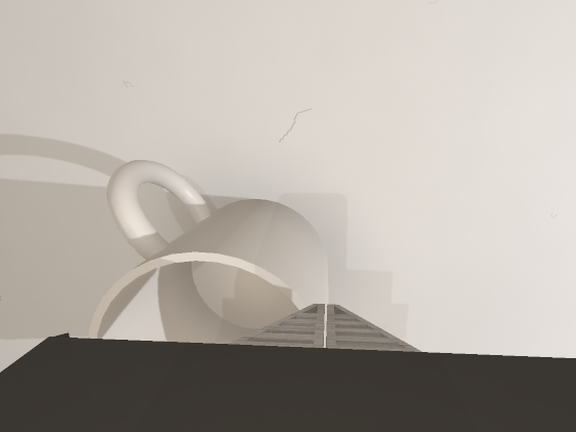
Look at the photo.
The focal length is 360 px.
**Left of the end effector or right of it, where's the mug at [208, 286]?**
left

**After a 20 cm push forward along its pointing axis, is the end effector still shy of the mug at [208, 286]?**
no

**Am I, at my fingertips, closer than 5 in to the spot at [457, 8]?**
no

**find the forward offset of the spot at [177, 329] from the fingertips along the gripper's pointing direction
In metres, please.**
approx. 0.062 m

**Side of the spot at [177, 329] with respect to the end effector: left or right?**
left

